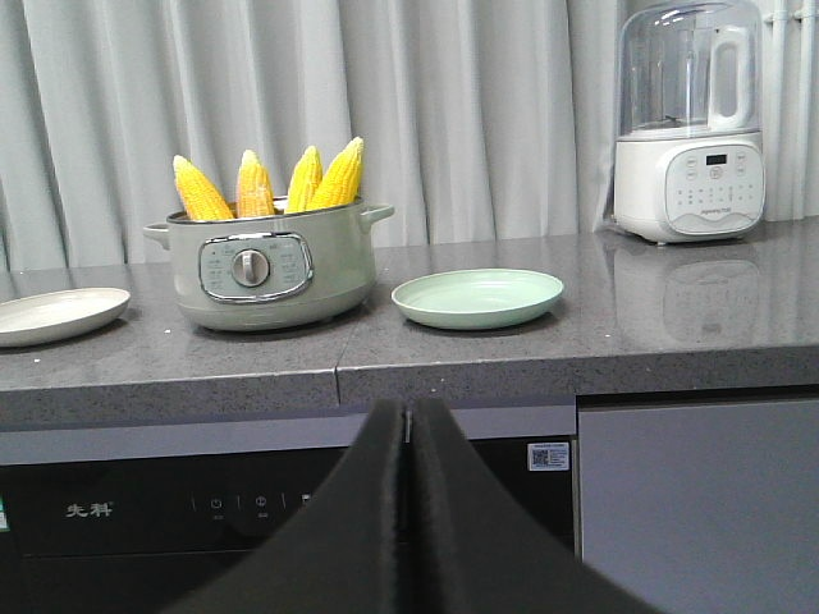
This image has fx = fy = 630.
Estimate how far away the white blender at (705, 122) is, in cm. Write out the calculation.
True span ≈ 23.2 cm
Endpoints: (618, 122), (760, 122)
Span in pixels = 760 - 618 = 142 px
Depth = focal length × true span / span in pixels = 630 × 23.2 / 142 = 102.9 cm
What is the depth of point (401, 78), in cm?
115.1
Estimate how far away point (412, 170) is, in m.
1.193
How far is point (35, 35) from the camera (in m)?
1.162
